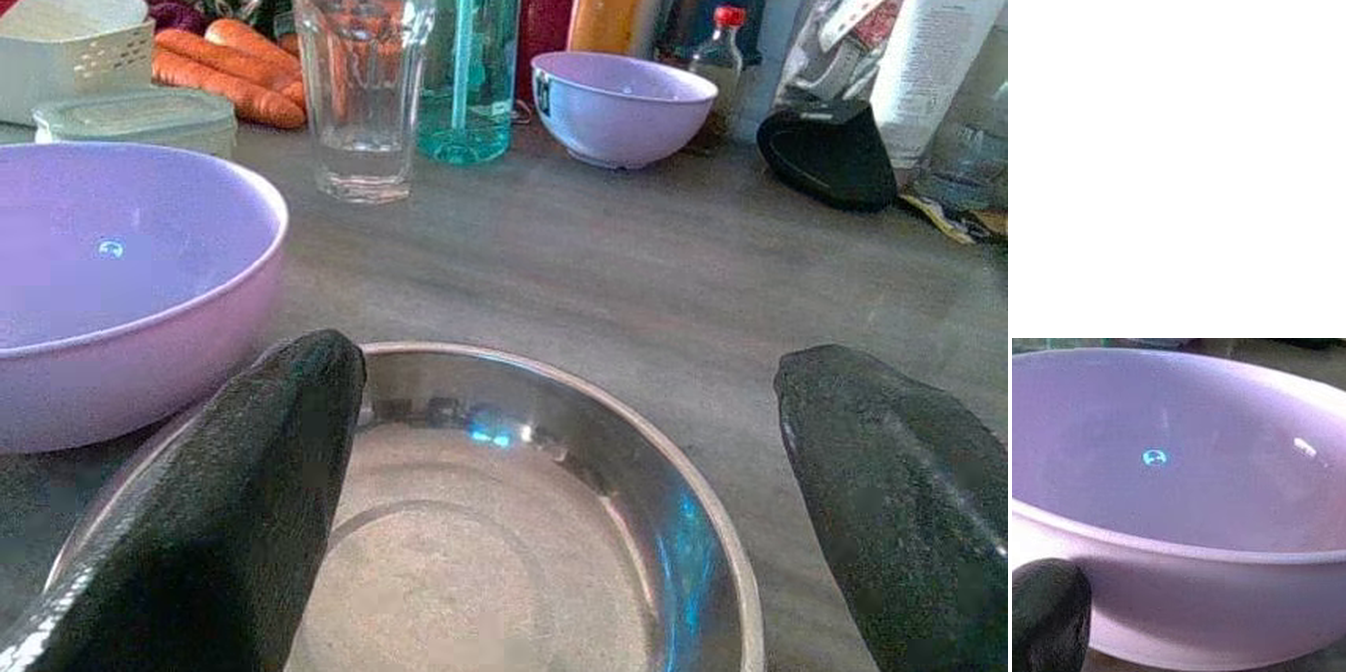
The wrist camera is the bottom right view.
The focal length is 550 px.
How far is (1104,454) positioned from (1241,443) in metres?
0.051

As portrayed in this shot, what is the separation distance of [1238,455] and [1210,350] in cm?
33.8

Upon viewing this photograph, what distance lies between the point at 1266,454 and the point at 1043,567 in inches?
4.97

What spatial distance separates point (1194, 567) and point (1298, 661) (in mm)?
85

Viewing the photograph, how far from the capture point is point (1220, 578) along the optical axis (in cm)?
9.4

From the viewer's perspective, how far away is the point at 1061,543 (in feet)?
0.329

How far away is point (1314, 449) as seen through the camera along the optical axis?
0.196m

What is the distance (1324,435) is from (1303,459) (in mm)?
11

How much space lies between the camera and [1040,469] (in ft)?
0.582

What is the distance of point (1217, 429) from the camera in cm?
20.8

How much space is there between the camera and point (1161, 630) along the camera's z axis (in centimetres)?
10.9

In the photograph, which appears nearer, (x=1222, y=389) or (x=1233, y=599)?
(x=1233, y=599)

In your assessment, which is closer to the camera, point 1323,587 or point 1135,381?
point 1323,587

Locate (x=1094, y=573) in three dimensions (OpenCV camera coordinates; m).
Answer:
(-0.015, 0.013, 0.102)

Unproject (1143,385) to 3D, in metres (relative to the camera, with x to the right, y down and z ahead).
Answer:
(-0.012, -0.043, 0.204)

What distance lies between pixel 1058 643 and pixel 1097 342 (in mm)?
297

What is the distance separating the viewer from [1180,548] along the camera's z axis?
93 mm

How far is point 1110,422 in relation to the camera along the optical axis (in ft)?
0.652

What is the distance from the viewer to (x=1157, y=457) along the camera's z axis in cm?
20.3

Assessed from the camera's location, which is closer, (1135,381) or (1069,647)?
(1069,647)

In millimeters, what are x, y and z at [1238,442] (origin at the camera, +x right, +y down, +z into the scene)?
(23, -23, 206)
